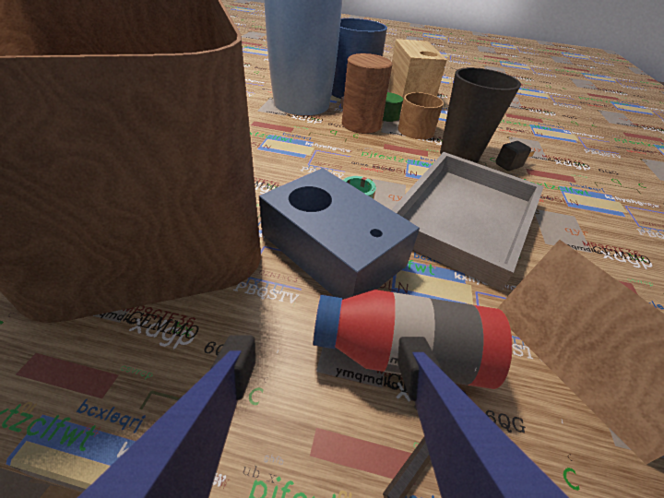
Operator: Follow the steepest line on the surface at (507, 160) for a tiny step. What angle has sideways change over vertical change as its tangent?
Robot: 0 degrees.
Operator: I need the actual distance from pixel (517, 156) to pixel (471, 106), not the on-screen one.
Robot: 84mm.
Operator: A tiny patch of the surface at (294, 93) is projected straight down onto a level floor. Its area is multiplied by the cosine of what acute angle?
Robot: 85 degrees.
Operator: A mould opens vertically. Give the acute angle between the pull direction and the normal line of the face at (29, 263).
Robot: 90 degrees.
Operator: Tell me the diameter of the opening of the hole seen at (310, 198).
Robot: 34mm.
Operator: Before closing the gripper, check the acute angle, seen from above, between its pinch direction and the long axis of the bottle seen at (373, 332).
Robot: 8 degrees.
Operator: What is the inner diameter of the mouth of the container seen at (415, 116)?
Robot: 46mm.
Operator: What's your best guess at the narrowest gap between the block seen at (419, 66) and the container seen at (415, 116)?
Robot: 45mm.
